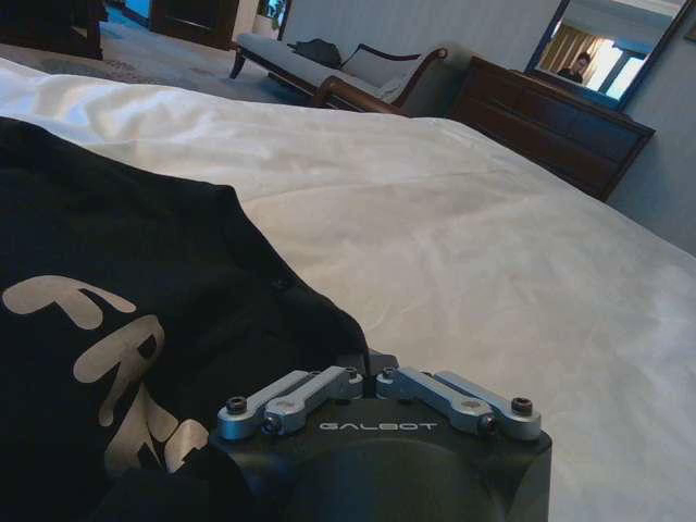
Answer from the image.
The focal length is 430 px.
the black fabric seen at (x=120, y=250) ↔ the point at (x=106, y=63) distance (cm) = 307
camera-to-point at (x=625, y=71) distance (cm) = 262
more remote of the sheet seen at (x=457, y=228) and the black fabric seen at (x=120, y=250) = sheet
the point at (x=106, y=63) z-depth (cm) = 272
